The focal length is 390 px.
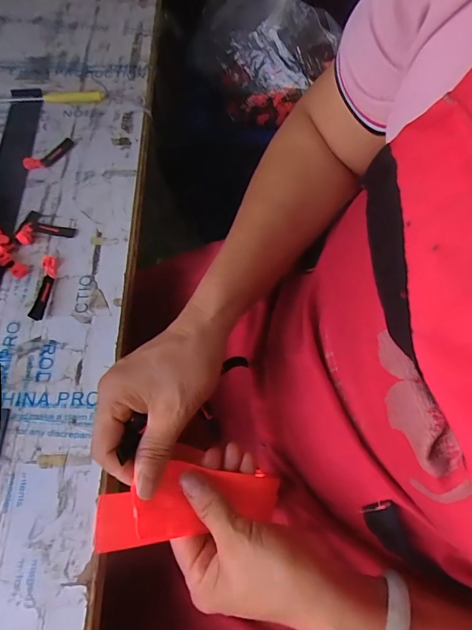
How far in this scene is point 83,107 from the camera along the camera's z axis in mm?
497

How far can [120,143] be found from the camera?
48.0 centimetres

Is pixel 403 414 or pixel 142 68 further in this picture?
pixel 142 68

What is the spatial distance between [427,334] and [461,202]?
60 millimetres

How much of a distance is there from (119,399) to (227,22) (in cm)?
73.0

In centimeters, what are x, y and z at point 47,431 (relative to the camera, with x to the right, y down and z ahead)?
(-16.2, 10.0, 33.8)

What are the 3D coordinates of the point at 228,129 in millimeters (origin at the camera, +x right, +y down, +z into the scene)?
(-13, -342, 728)

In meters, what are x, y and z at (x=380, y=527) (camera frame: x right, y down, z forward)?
(0.103, 0.152, 0.281)

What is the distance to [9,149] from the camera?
483 mm

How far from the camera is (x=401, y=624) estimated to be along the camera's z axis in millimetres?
228

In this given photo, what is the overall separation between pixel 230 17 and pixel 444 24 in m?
0.70

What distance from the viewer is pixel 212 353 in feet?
0.91

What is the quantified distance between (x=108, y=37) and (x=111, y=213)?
0.31m

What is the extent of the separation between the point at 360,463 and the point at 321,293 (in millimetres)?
130

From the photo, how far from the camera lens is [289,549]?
0.25m

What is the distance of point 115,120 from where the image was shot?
1.617ft

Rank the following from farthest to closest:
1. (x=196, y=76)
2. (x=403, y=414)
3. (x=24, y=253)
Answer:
(x=196, y=76), (x=24, y=253), (x=403, y=414)

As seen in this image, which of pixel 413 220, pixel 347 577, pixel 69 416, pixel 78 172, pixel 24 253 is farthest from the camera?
pixel 78 172

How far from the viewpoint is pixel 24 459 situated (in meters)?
0.33

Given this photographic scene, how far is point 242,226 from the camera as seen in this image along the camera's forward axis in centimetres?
31.3

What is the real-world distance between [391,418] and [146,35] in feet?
2.00

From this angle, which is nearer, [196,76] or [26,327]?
[26,327]

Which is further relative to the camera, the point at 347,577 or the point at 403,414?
the point at 347,577
